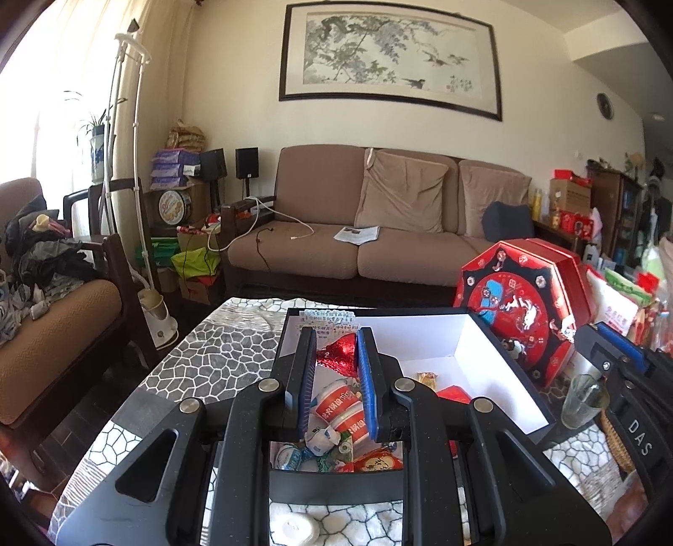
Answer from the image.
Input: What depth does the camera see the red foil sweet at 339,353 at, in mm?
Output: 127 mm
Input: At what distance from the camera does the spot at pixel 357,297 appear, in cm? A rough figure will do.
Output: 119 cm
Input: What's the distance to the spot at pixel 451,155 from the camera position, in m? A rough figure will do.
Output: 1.61 m
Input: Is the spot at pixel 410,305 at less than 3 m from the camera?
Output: Yep
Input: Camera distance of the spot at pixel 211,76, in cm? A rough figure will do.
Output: 152 cm
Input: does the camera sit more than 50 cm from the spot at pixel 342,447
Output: Nope
